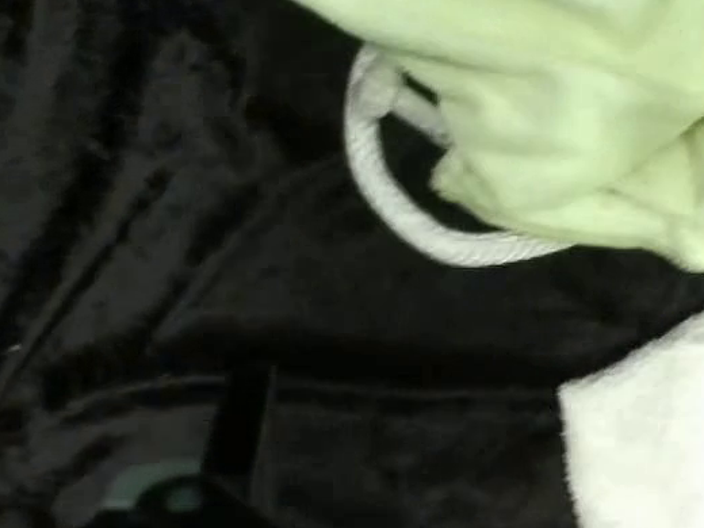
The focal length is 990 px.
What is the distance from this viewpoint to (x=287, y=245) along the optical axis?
0.391 meters

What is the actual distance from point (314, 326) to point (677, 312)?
0.152 m

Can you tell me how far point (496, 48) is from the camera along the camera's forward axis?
32.3cm

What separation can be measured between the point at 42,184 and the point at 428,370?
0.548ft

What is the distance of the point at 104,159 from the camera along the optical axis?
1.248 feet

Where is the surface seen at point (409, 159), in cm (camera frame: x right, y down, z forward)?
(2.3, -4.1, 39.0)

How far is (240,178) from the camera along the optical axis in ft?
1.268

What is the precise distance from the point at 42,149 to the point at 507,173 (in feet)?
0.576

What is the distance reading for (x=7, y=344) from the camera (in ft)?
1.253

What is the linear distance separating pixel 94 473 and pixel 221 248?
101 millimetres

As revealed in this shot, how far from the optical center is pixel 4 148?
37.6 centimetres

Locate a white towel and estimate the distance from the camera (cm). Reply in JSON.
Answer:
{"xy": [695, 466], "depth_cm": 38.4}

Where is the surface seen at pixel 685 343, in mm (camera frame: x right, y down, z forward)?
(136, 32, 403)

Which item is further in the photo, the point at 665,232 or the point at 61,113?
the point at 61,113

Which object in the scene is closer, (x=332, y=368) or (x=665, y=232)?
(x=665, y=232)

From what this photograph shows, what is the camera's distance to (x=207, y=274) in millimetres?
388

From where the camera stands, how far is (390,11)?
33.6 cm
